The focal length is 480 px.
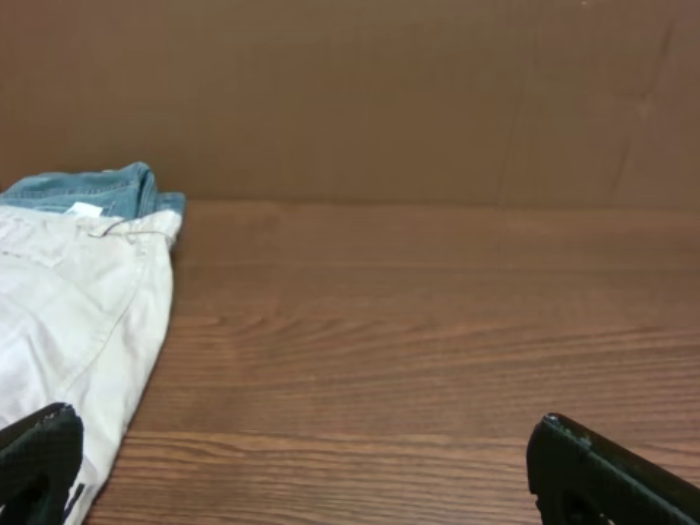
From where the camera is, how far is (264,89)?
1.825 feet

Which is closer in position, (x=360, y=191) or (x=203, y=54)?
(x=203, y=54)

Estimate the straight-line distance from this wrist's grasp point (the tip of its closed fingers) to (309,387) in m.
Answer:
0.25

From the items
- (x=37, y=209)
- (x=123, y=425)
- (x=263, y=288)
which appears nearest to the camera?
(x=123, y=425)

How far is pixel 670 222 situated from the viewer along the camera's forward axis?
61.2 cm

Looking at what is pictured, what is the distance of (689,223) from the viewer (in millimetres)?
610

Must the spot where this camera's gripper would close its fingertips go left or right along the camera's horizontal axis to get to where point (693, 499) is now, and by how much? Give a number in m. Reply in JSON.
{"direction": "right", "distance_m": 0.053}

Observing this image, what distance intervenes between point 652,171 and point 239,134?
519mm

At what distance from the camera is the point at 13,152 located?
59.2 cm

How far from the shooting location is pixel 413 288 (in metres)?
0.46

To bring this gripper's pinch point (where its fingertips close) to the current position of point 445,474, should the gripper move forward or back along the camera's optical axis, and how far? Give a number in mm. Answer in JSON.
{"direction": "forward", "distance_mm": 191}

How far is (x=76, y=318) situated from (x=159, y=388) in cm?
8.5

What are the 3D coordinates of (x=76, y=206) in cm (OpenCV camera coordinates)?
(-30.3, -6.2, 49.9)

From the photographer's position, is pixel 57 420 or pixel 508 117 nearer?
pixel 57 420

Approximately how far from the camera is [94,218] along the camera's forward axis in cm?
47.3

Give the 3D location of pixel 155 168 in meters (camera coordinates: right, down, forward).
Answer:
(-0.257, -0.124, 0.604)

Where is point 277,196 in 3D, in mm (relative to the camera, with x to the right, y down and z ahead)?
(-97, -89, 627)

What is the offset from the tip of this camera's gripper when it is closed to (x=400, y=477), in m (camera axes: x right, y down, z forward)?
(0.038, 0.093, 0.187)

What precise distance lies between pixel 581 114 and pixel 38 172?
27.51 inches

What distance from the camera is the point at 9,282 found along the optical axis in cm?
35.1

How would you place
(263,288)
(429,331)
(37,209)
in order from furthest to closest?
(37,209), (263,288), (429,331)

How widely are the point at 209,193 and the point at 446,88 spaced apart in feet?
1.07

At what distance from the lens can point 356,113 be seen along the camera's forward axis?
0.57 metres

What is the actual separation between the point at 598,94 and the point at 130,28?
21.45 inches

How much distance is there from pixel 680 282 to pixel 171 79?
590 mm

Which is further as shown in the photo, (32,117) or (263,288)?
(32,117)

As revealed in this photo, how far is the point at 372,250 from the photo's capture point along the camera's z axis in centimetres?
52.1
